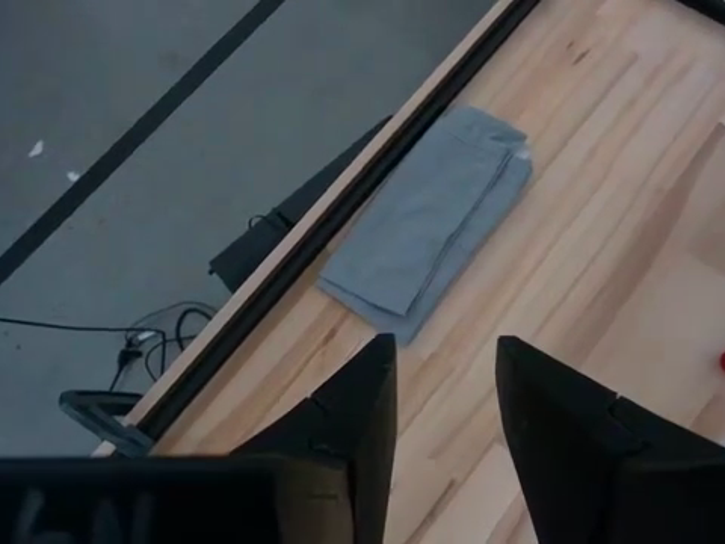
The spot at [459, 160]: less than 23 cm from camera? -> no
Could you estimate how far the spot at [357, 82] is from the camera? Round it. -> 158 cm
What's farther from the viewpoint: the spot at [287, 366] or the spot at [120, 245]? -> the spot at [120, 245]
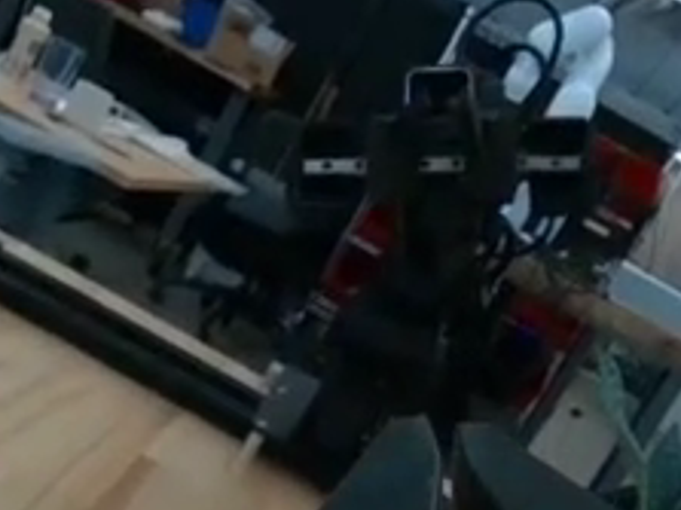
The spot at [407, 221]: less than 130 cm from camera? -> yes
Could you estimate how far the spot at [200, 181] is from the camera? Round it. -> 248 cm
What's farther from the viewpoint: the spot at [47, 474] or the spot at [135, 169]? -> the spot at [135, 169]
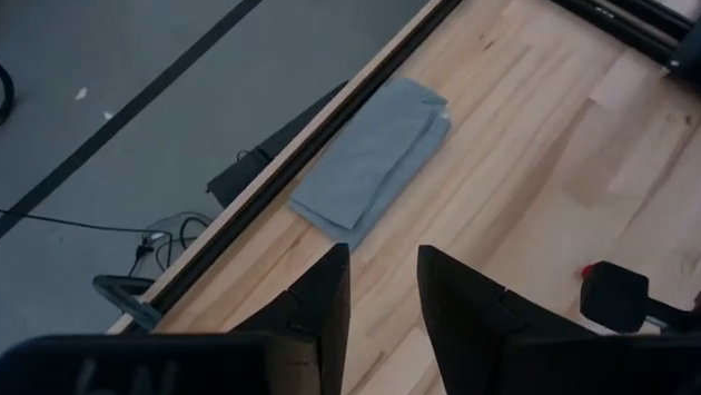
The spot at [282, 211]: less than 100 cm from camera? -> yes
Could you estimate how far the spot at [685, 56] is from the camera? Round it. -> 51 cm
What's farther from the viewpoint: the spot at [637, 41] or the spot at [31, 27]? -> the spot at [31, 27]
